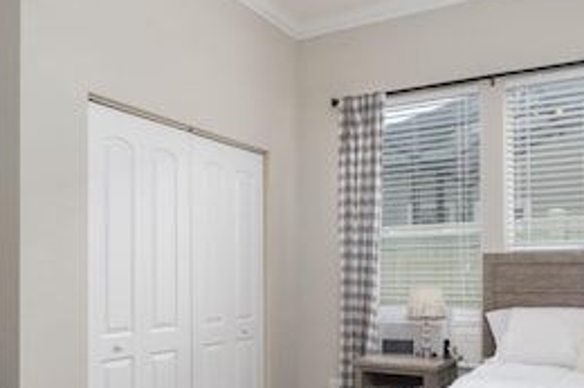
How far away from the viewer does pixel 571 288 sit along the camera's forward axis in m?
3.28

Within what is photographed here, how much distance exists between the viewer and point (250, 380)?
393 cm

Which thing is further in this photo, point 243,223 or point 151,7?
point 243,223

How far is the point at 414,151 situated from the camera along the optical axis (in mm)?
4134

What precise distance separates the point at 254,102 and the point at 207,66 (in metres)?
0.50

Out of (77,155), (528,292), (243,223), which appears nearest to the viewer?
(77,155)

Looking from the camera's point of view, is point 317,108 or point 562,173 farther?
point 317,108

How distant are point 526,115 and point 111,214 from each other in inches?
100

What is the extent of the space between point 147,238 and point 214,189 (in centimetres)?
67

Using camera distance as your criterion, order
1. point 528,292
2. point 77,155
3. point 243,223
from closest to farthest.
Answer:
point 77,155 → point 528,292 → point 243,223

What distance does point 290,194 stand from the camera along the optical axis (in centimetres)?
444

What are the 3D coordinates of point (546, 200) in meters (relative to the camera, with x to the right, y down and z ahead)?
(1.58, 0.06, 3.57)

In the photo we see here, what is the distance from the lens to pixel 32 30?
2.74 meters

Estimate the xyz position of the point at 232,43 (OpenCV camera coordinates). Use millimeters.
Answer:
(-365, -937, 4000)

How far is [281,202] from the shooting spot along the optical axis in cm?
433

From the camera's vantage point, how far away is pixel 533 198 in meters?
3.62

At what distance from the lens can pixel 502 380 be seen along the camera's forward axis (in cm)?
250

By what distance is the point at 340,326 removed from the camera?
160 inches

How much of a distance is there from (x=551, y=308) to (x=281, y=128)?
7.35ft

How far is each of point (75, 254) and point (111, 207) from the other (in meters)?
0.36

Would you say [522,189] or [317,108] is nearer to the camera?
[522,189]

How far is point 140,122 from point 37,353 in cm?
133

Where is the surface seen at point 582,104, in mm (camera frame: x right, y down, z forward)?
(1756, -520, 3549)
